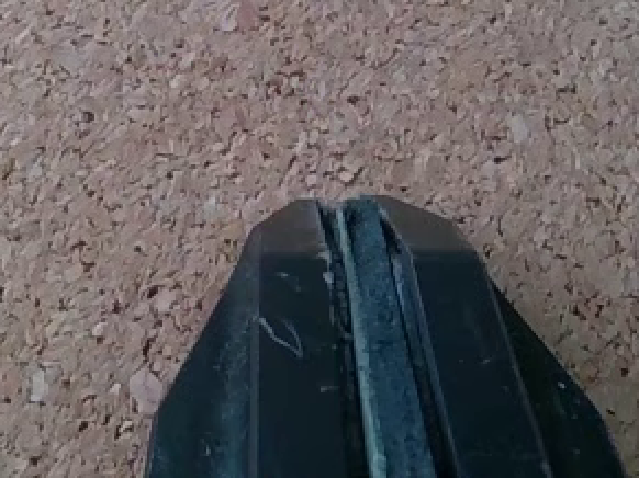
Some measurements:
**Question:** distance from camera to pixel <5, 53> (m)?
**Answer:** Approximately 0.114 metres

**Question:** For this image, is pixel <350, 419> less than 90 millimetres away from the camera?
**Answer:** Yes

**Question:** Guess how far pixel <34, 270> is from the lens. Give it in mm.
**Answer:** Approximately 104 millimetres

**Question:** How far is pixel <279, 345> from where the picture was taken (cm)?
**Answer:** Approximately 7.0 centimetres

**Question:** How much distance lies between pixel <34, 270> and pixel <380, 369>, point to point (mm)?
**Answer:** Approximately 53 millimetres

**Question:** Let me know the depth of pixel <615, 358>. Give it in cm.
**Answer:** Approximately 10.4 centimetres

